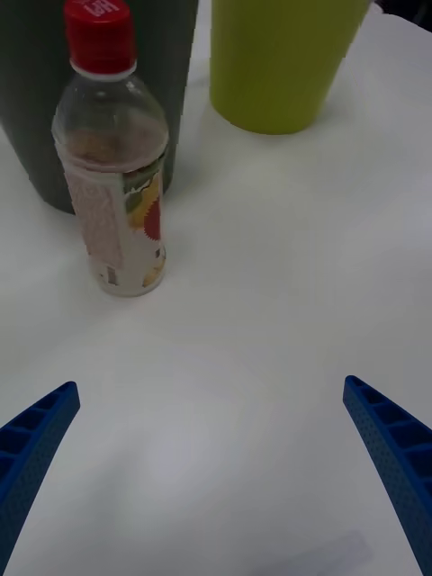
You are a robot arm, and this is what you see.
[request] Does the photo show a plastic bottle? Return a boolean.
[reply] true
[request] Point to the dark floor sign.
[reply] I don't see the dark floor sign anywhere in the frame.
